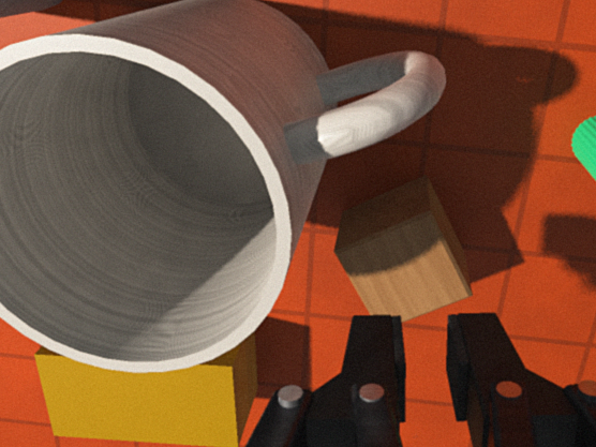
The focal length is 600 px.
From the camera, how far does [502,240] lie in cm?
22.3

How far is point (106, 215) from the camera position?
19.0cm

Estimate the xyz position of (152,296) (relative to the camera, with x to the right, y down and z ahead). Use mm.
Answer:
(-39, 20, 171)

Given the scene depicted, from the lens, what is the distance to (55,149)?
6.91 inches

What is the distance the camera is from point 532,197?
8.43 inches

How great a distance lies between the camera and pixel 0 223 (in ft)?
0.50

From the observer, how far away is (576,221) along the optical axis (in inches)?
8.47

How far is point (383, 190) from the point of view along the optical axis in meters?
0.22

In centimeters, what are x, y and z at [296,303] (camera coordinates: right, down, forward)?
(0.0, 3.3, 24.9)

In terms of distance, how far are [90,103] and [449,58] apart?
0.12 metres

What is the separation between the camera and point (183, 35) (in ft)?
0.43

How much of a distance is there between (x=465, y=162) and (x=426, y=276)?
0.05 metres
